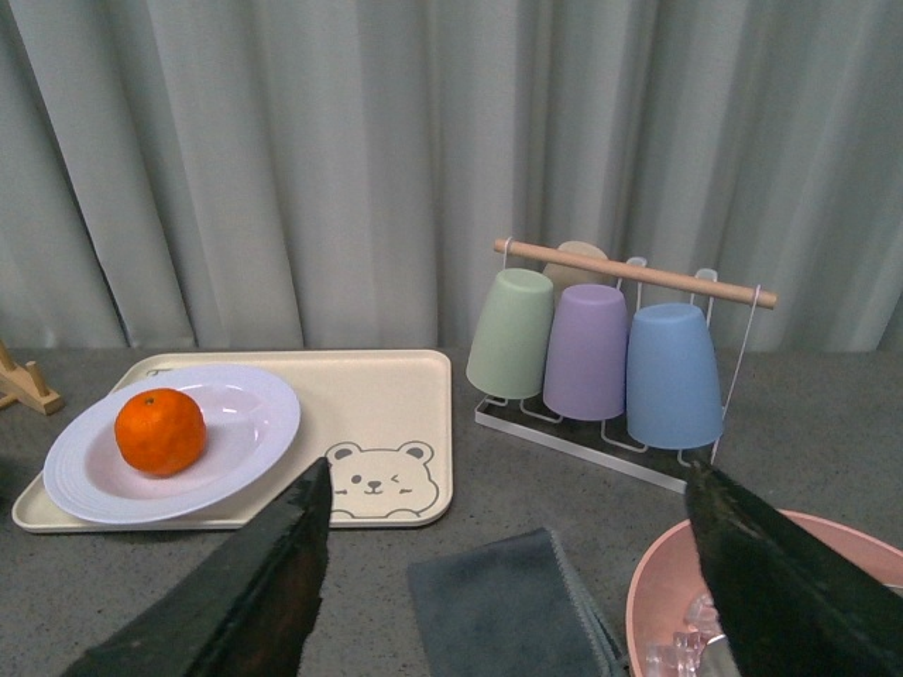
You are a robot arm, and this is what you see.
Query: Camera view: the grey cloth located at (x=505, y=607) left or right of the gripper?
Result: right
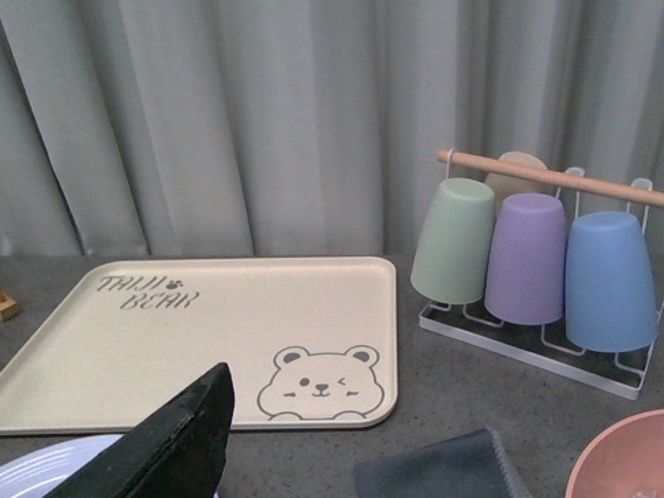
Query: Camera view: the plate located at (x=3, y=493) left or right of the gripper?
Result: left
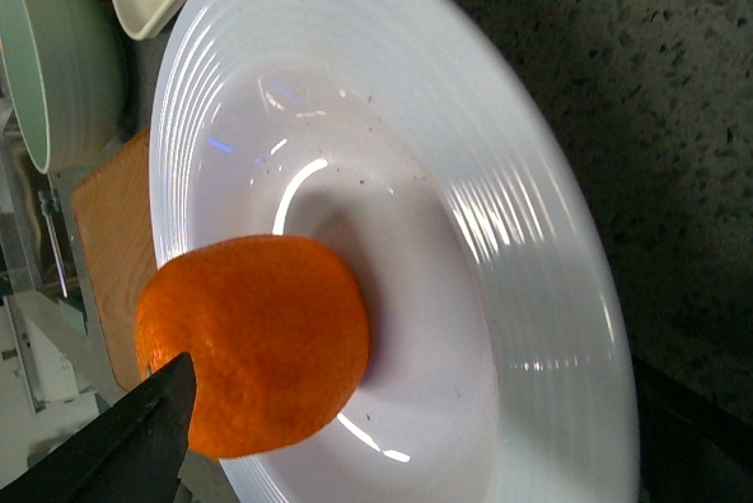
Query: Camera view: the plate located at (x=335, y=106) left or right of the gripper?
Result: left
